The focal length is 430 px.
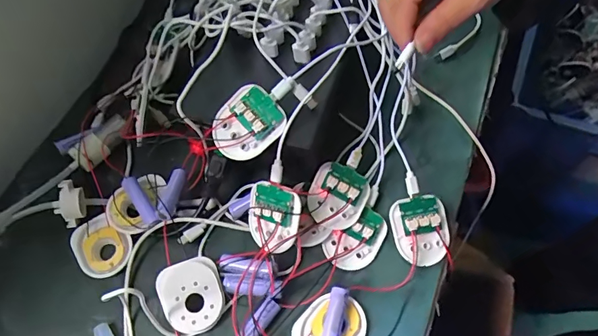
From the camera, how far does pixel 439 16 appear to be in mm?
289

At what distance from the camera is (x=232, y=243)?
1.274 ft

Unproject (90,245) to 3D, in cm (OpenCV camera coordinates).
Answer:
(-18.7, 6.9, 38.7)

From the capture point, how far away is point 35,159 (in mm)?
417

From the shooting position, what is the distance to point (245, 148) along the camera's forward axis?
341 millimetres

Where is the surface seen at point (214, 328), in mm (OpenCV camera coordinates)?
(-70, 132, 355)

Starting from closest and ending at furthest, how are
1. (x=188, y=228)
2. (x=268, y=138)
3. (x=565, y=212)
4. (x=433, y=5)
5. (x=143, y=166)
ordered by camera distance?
1. (x=433, y=5)
2. (x=268, y=138)
3. (x=188, y=228)
4. (x=143, y=166)
5. (x=565, y=212)

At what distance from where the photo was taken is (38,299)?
1.233 feet

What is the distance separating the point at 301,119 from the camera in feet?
1.126

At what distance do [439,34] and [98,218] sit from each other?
332mm

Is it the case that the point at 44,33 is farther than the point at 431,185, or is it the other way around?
the point at 44,33

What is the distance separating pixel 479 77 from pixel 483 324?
0.320 m

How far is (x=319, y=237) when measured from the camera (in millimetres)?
372

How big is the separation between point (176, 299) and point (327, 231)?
0.444 feet

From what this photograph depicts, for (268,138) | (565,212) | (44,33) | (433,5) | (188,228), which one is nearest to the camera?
(433,5)

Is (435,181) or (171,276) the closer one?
(171,276)

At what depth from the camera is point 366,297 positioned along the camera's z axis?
0.359 meters

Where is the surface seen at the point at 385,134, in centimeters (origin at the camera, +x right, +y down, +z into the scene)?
(8.2, -3.1, 40.7)

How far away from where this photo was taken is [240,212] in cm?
39.3

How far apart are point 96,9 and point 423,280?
27.85 inches

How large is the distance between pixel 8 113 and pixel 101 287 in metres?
0.679

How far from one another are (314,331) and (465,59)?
12.38 inches
